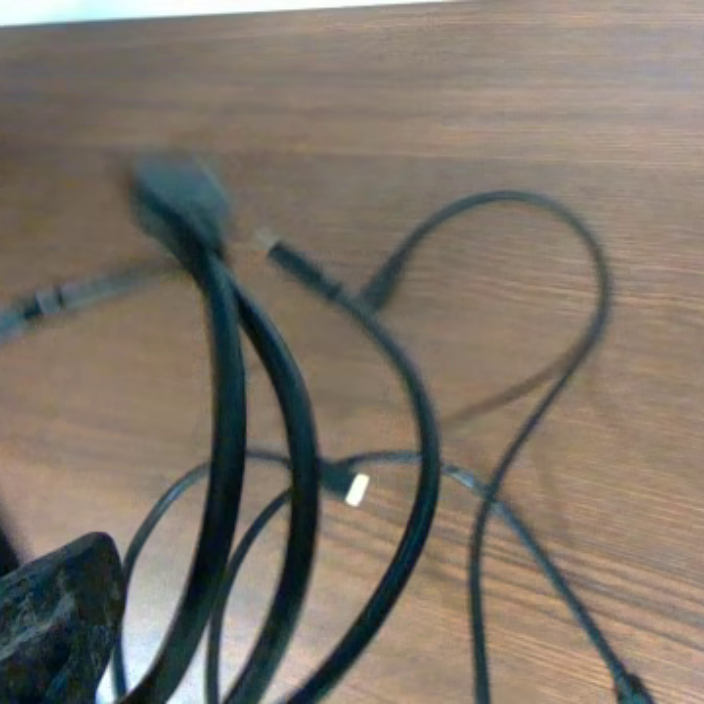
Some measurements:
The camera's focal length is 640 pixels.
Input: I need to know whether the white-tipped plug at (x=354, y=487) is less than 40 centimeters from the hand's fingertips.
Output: Yep
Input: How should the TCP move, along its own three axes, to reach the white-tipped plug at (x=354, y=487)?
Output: 5.2 centimeters left, 16.7 centimeters down and 24.6 centimeters forward
